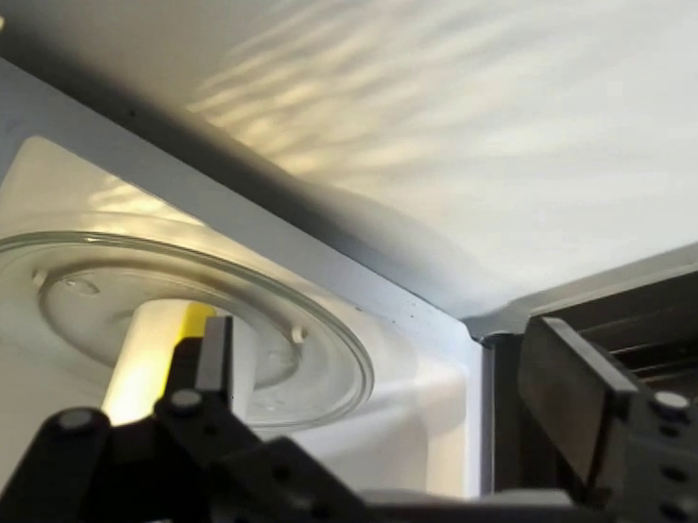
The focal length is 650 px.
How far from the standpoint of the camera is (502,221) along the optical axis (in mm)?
352

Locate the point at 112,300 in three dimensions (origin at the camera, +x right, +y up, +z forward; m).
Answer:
(-0.143, -0.024, 0.375)

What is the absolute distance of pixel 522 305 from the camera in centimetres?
40.7

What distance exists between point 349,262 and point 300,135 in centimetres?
8.6

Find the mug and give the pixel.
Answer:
[152,345]

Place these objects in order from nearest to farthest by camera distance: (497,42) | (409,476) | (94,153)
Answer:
(497,42) < (94,153) < (409,476)

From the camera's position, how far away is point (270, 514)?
83mm

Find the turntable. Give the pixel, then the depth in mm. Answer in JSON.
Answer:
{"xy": [9, 304], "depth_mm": 388}

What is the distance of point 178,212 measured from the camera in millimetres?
303

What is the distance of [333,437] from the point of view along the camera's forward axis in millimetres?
479

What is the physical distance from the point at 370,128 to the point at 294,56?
0.05 meters

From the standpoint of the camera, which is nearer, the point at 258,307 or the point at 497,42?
the point at 497,42

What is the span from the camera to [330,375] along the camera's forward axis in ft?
1.38

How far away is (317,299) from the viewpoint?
35.3 cm

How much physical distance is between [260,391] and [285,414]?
0.04 metres

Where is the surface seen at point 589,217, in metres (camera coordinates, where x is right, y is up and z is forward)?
(0.117, 0.022, 0.343)

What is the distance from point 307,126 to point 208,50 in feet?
0.19

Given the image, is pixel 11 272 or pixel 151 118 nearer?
pixel 151 118

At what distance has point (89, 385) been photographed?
1.586 feet
